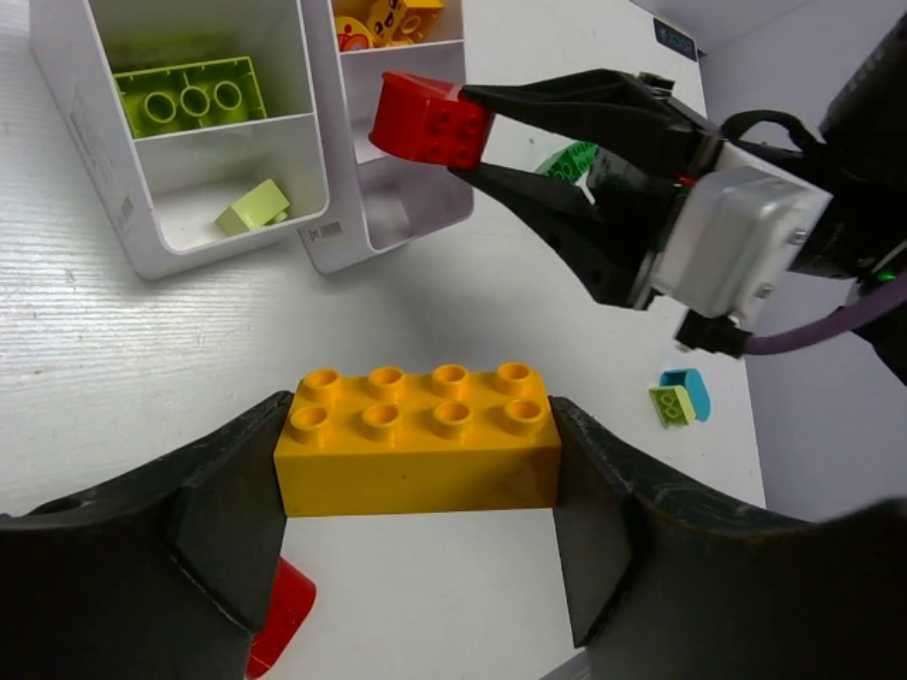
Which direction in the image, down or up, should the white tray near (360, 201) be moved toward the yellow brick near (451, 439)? Down.
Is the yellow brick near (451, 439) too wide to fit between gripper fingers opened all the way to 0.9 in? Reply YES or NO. YES.
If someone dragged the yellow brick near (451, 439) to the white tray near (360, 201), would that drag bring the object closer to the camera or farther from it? Farther.
